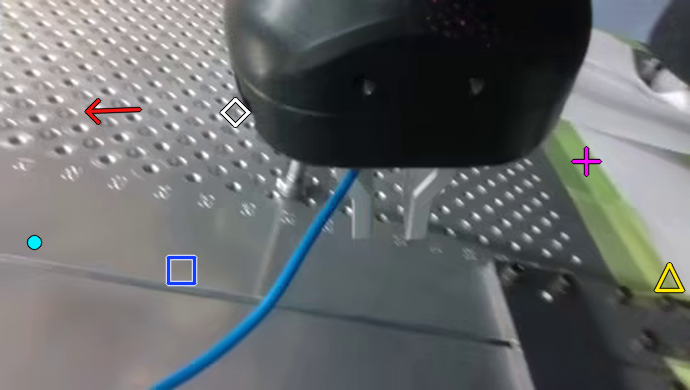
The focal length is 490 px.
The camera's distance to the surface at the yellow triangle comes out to 30.7cm.
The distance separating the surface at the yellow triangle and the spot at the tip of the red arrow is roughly 35.2cm.
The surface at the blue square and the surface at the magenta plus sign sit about 33.0cm from each other.
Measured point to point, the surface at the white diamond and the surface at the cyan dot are 14.3cm apart.
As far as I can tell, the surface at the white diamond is 30.3cm from the camera.
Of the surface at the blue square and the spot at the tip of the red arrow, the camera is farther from the spot at the tip of the red arrow.
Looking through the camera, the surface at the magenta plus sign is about 39.7cm away.
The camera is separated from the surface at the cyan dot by 19.1cm.
